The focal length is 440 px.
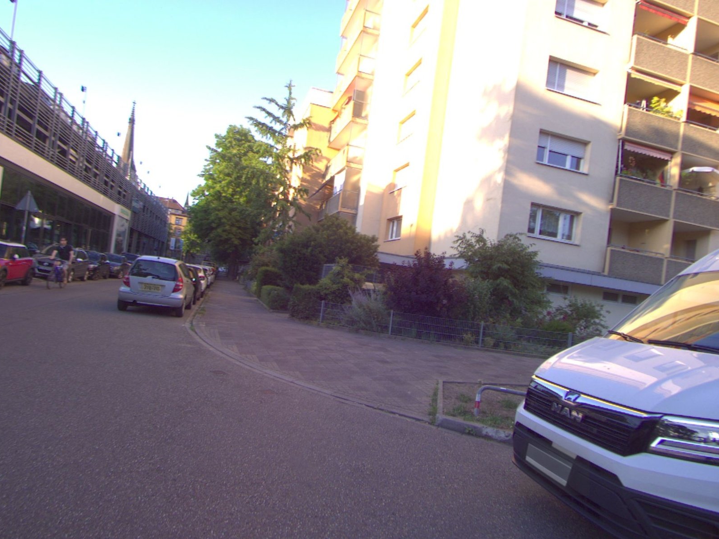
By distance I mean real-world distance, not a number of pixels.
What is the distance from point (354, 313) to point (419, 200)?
404 inches

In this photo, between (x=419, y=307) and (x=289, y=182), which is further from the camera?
(x=289, y=182)

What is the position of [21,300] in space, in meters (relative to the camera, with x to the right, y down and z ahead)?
(-9.07, 0.80, 11.43)

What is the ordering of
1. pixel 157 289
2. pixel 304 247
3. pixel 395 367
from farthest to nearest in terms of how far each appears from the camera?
pixel 304 247 > pixel 157 289 > pixel 395 367

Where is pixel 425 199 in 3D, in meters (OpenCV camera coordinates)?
(3.25, -3.32, 22.18)

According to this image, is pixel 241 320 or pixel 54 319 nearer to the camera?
pixel 54 319

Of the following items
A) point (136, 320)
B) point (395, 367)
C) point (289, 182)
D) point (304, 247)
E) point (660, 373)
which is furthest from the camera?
point (289, 182)

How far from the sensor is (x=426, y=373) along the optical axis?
842cm

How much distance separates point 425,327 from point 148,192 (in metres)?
51.8

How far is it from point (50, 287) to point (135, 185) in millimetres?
34677

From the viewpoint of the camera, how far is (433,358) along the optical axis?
1007cm

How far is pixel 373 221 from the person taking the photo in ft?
89.1

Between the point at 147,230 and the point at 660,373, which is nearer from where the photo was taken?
the point at 660,373

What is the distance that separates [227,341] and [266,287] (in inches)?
409

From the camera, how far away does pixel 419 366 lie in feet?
29.5

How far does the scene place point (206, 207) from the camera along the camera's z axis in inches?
1887

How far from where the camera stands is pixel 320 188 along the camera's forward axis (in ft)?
110

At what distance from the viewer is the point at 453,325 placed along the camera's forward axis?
1488cm

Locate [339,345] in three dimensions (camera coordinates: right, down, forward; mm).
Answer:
(-488, 1706, 10334)

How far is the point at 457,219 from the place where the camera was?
20070 millimetres

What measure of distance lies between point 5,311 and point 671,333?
11756mm

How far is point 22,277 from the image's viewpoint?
14.8 metres

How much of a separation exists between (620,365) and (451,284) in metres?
9.61
